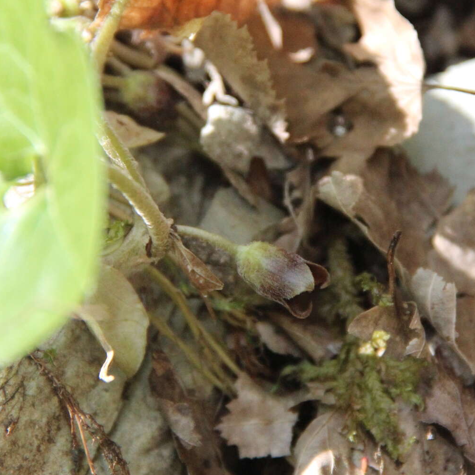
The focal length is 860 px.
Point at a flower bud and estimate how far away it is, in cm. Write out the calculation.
Position in the image: (280, 276)
Opposite edges: (237, 252), (310, 292)
Size in pixels = √((310 − 237)² + (292 − 252)²) = 83 px
True size ≈ 1.6 cm
Distance from the camera = focal length × true size ÷ size in pixels = 860 × 1.6 ÷ 83 = 16.6 cm
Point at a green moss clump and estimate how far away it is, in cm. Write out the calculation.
Position in the image: (369, 387)
Opposite edges: (337, 356), (408, 442)
Size in pixels = √((408 − 337)² + (442 − 356)²) = 112 px
True size ≈ 2.2 cm
Distance from the camera = focal length × true size ÷ size in pixels = 860 × 2.2 ÷ 112 = 16.9 cm
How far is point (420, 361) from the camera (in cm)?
16.9
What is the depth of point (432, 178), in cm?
19.6
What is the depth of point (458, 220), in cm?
18.6
